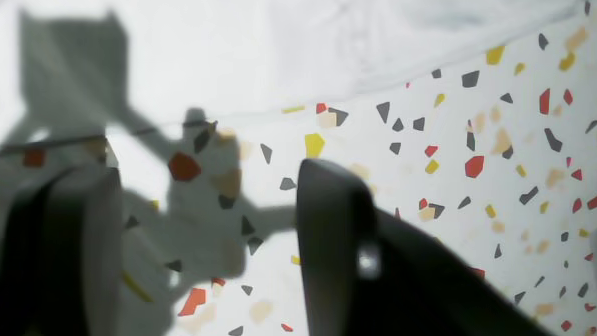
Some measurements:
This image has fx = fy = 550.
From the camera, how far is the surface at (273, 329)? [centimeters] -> That's 27.7 centimeters.
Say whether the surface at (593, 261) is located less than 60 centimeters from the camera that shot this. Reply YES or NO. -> YES
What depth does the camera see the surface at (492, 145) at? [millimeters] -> It's 337 millimeters away.
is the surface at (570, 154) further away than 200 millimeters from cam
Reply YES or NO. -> YES
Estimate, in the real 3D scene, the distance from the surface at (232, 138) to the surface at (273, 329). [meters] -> Around 0.101 meters.
